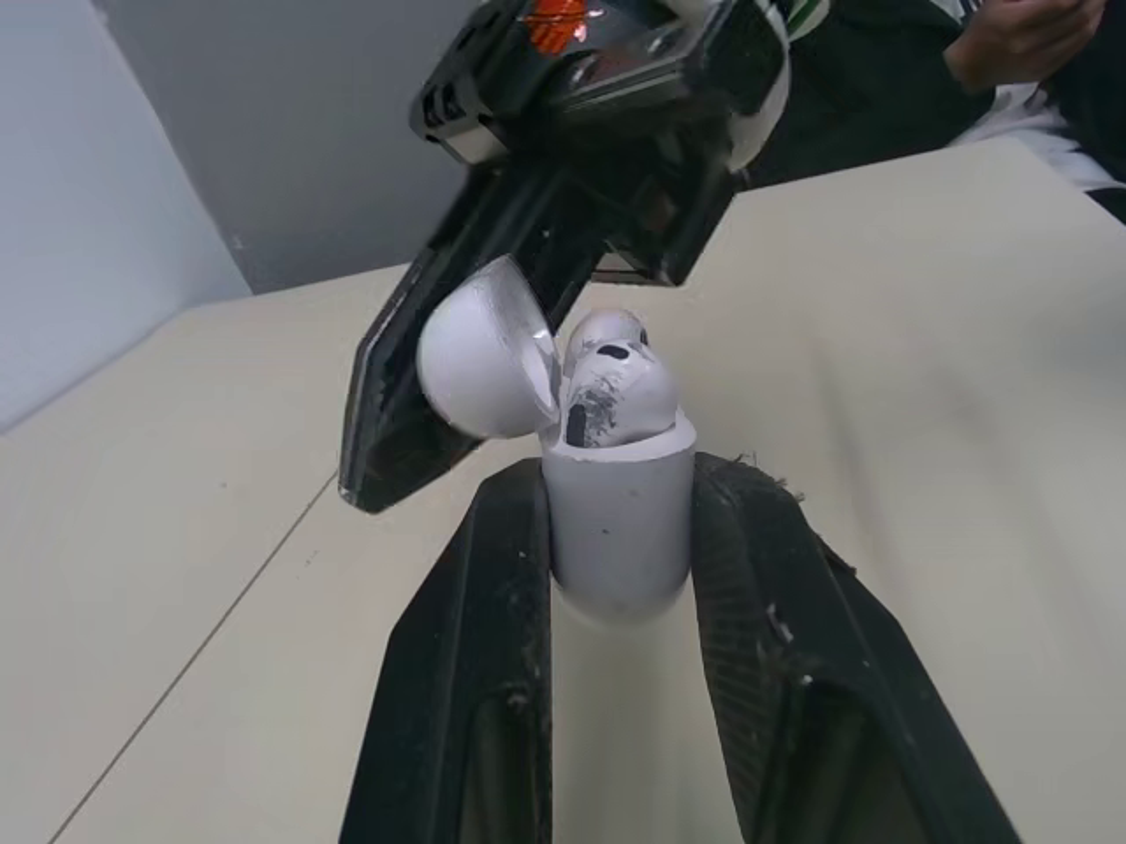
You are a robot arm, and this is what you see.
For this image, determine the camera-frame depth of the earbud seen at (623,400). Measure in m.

About 0.084 metres

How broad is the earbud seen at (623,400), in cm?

About 1.3 centimetres

